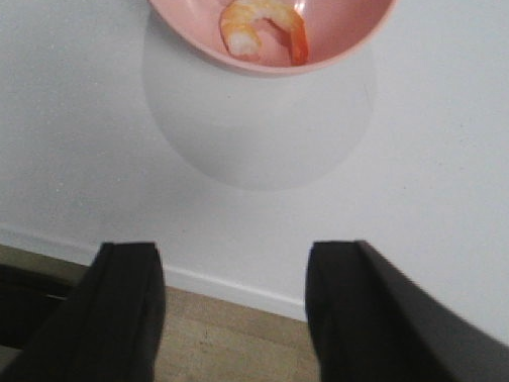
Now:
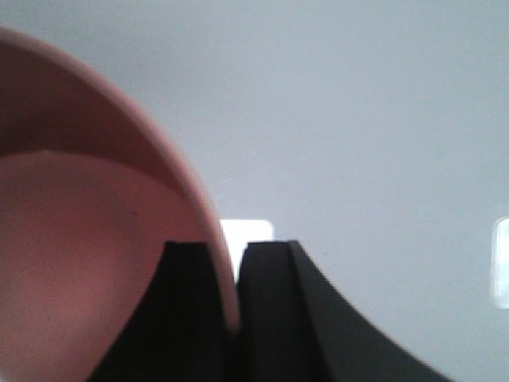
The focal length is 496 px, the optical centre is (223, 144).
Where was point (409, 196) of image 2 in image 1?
out of view
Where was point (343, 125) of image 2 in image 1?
[491, 24]
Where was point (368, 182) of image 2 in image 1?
[505, 77]
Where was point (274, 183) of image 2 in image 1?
[426, 50]
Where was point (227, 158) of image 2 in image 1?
[392, 16]
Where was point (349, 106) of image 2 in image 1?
[498, 11]
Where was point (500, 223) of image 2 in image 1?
out of view
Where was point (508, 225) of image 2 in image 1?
out of view
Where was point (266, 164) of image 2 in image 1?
[422, 32]
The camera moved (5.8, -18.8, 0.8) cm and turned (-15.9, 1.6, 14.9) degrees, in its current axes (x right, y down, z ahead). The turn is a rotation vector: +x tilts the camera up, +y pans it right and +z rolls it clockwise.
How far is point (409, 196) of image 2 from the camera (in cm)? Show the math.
Same point in image 1: out of view, so can't triangulate
Depth by eye ≈ 28.3 cm
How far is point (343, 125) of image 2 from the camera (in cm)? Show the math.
Same point in image 1: (491, 24)
Lens distortion: small
With the camera's turn undone = (491, 24) rotated by (15.9, -1.6, -14.9) degrees = (445, -207)
Parallax in y = -207 - 125 = -332 px
Pixels from centre = -207 - 144 = -351 px
Depth = (focal length * move down - pixels from centre * move ahead) / parallax = (496 * (-18.8) - (-351) * 0.8) / (-332) = (-9324.8 - (-280.8)) / (-332) = -9044 / (-332) = 27.2 cm
